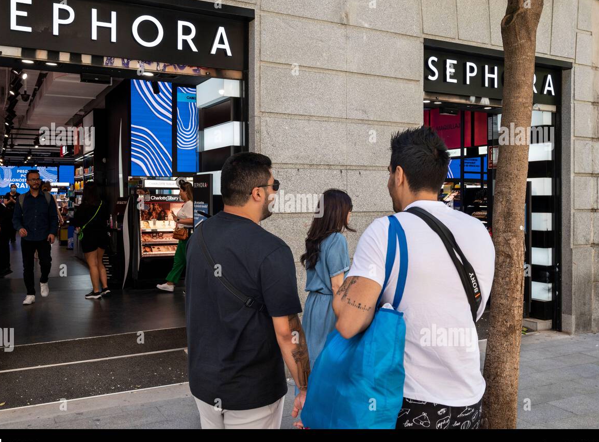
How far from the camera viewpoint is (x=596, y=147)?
313 inches

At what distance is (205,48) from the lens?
5570mm

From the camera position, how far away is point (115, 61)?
5121 mm

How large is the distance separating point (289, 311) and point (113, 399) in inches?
124

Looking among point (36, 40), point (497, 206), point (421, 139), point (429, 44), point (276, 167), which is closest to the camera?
point (421, 139)

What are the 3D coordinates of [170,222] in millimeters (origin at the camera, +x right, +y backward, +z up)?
(-2479, -11016, -21)

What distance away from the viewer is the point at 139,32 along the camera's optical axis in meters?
5.21

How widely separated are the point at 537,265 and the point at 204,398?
22.1 ft

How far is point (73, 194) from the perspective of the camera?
2066 centimetres

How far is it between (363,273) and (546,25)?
7.00 metres

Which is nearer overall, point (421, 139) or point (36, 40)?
point (421, 139)

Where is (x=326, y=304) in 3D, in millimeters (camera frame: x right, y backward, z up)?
(180, -3872, -562)

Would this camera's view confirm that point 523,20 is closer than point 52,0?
Yes

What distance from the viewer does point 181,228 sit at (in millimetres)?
10103

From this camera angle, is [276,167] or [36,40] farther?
[276,167]

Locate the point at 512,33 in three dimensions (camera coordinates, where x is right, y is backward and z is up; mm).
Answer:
(1341, -3635, 1183)

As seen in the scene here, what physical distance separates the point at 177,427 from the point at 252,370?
2230 millimetres

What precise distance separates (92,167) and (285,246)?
40.5 ft

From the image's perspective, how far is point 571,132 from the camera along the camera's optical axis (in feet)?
25.4

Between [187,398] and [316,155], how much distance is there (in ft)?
8.85

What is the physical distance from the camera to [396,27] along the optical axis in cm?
647

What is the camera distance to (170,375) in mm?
5385

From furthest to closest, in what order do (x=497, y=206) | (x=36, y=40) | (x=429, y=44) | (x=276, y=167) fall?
1. (x=429, y=44)
2. (x=276, y=167)
3. (x=36, y=40)
4. (x=497, y=206)
